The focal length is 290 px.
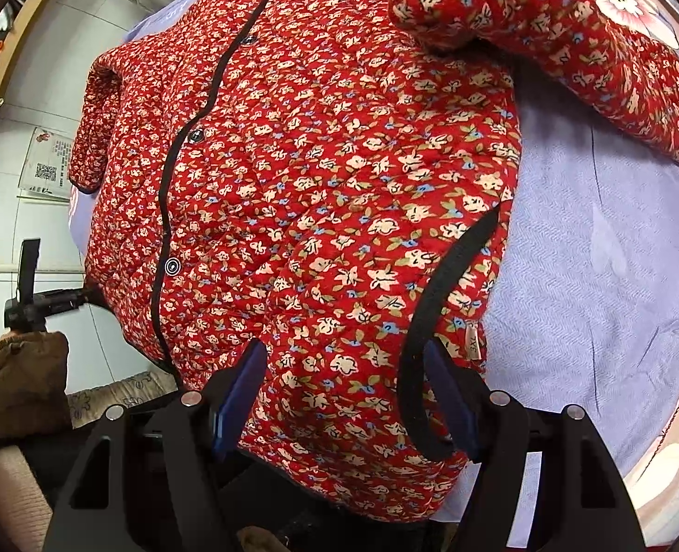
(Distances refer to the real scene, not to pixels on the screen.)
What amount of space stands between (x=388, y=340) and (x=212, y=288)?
0.140 m

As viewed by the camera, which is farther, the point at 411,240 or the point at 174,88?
the point at 174,88

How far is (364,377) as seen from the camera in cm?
13.7

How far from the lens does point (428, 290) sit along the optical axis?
0.430 ft

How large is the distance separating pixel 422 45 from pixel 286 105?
0.112 m

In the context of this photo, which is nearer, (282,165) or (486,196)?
(486,196)

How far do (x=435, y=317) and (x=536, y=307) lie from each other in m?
0.088

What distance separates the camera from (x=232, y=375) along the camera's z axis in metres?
0.090

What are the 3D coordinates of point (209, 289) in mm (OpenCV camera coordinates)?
(-100, 11, 203)

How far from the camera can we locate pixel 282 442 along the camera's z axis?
171 mm

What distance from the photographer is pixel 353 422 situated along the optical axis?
143 mm

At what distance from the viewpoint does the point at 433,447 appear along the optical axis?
12.8 centimetres

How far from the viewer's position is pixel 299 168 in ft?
0.593

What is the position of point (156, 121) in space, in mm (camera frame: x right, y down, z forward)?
(-207, -172, 236)

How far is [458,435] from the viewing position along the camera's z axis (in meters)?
0.073

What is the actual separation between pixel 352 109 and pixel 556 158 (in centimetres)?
15.4

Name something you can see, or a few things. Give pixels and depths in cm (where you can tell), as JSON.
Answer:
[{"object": "black-edged side slit", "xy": [442, 291], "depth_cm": 13.1}, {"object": "black stand", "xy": [25, 286]}, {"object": "QR code", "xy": [42, 168]}, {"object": "brown padded garment", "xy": [17, 378]}, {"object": "red floral quilted jacket", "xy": [321, 174], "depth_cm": 17.5}, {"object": "lavender blanket", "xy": [599, 268]}]
